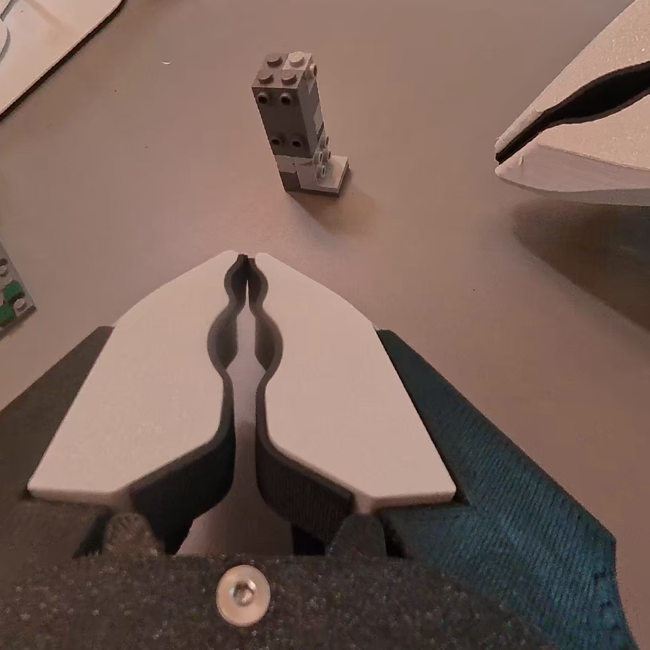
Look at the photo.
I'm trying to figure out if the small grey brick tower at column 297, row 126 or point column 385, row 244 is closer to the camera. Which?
small grey brick tower at column 297, row 126

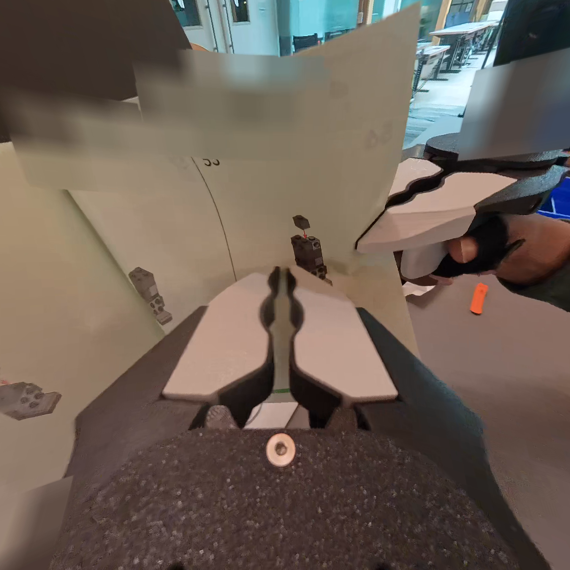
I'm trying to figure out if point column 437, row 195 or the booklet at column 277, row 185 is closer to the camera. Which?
booklet at column 277, row 185

